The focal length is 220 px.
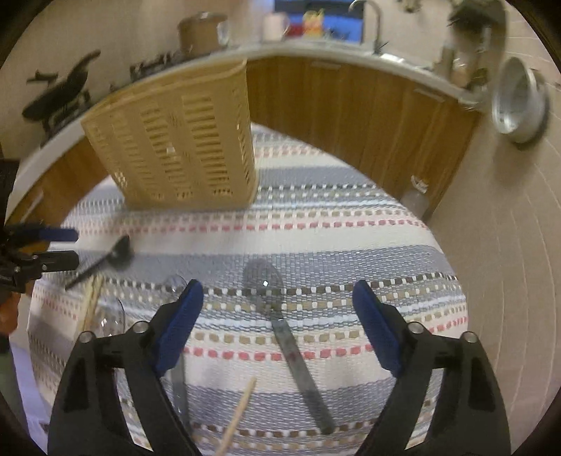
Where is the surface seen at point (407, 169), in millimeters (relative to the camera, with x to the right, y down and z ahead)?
(667, -314, 965)

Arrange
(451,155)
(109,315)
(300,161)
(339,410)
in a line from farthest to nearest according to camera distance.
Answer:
(451,155)
(300,161)
(109,315)
(339,410)

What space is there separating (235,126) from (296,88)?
3.423 feet

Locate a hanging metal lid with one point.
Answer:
(519,102)

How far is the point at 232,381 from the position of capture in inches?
5.47

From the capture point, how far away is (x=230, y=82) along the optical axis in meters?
0.130

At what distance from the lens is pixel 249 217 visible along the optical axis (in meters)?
0.233

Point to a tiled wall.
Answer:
(508, 246)

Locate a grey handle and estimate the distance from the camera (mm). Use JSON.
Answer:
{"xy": [281, 316], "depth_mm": 172}

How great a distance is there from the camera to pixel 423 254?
19.8 centimetres

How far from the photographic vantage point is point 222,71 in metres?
0.162

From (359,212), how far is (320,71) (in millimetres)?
951

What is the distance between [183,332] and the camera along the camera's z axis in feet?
0.263

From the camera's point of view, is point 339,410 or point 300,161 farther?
point 300,161

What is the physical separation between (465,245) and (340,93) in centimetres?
85.8

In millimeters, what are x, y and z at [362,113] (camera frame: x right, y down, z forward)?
(399, -562, 894)

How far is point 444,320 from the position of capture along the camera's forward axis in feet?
0.503

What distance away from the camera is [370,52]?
741 millimetres

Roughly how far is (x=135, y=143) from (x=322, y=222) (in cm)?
20.7

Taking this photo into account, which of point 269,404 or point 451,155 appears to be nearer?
point 269,404
